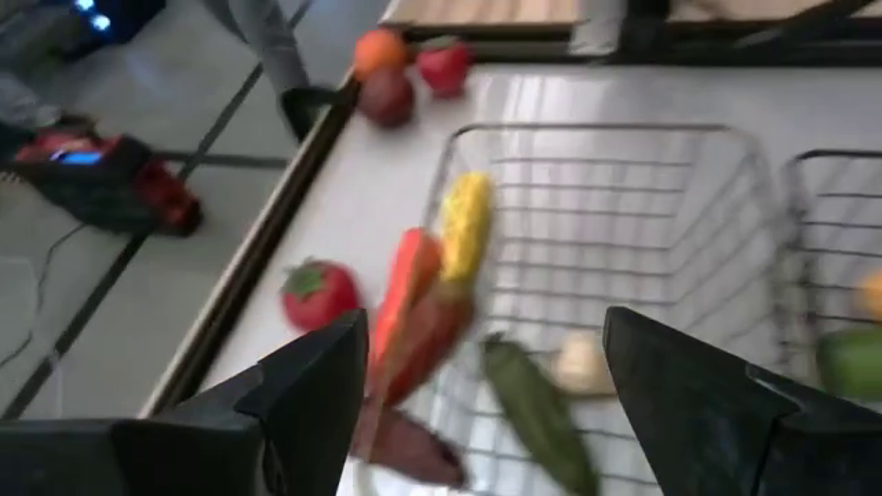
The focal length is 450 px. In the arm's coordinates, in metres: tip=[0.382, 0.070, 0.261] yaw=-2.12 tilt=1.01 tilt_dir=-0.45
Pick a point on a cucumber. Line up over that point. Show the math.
Cucumber: pixel (536, 412)
Going straight down, the gripper lands: below the image
Gap right in the image ≈ 0.019 m
Gap up in the image ≈ 0.050 m
Image right, in the arm's axes = (cos(yaw), sin(yaw)) = (cos(-2.12), sin(-2.12)) = (-0.522, -0.853)
Image up, in the arm's axes = (-sin(yaw), cos(yaw)) = (0.853, -0.522)
Move = gap right * image right + gap up * image up = 0.019 * (-0.522, -0.853) + 0.050 * (0.853, -0.522) = (0.033, -0.042) m
New position = tip + move = (0.382, 0.070) + (0.033, -0.042) = (0.415, 0.028) m
Length of the move = sqrt(0.033^2 + (-0.042)^2) = 0.053 m
Lined up to begin with (within 0.02 m)? 0.053 >= 0.02, so no
